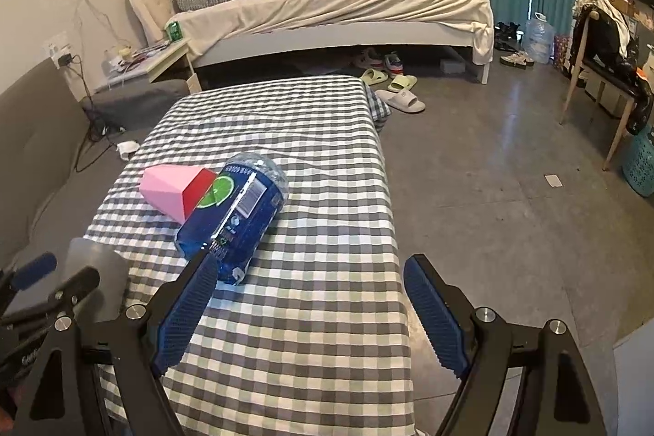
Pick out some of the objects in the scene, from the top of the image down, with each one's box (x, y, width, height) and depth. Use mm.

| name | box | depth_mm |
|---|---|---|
| green can | [166, 21, 17, 21] | 1280 |
| slipper | [360, 68, 28, 18] | 1598 |
| slipper | [387, 75, 31, 18] | 1477 |
| slipper | [376, 89, 49, 25] | 1336 |
| blue plastic bottle | [176, 153, 112, 131] | 213 |
| pink box | [139, 164, 77, 60] | 250 |

